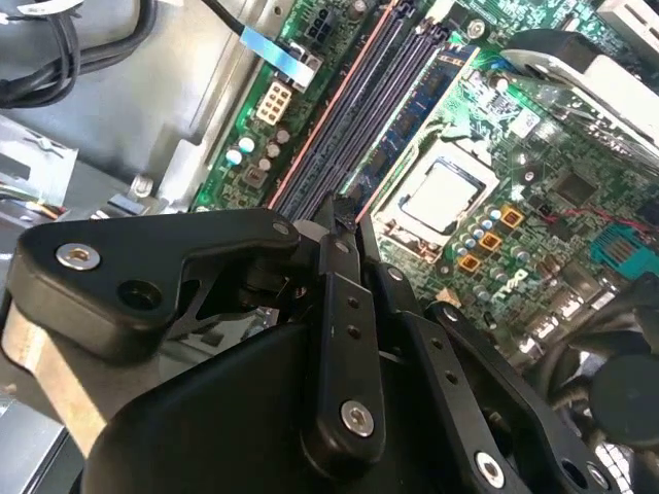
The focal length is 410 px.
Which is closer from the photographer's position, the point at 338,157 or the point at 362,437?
the point at 362,437

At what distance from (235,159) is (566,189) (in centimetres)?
18.9

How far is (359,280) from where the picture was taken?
0.117 m

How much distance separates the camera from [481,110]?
0.213m

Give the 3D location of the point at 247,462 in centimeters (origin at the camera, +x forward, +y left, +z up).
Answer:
(5.7, 1.1, -3.0)

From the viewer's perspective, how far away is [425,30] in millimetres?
184

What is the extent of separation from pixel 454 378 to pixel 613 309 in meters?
0.179

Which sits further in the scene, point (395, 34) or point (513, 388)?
point (395, 34)

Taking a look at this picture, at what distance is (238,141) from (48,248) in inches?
6.16

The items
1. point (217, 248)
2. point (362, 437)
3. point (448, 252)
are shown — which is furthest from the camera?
point (448, 252)

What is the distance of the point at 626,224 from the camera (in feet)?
0.800

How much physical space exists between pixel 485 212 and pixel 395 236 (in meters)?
0.054

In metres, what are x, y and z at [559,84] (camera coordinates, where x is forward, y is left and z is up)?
(0.151, -0.086, 0.060)

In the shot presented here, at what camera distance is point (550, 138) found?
221 mm

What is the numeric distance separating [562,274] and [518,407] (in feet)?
0.685

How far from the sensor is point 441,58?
0.149 metres

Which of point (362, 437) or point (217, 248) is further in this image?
point (217, 248)

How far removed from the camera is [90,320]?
6.3cm

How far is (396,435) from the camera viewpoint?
73 millimetres

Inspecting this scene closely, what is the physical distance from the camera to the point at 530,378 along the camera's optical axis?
23.5 cm

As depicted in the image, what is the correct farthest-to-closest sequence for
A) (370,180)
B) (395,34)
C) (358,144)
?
(358,144), (395,34), (370,180)

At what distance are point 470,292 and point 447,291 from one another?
0.061 feet

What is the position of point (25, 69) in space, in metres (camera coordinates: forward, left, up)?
(0.214, 0.161, 0.094)
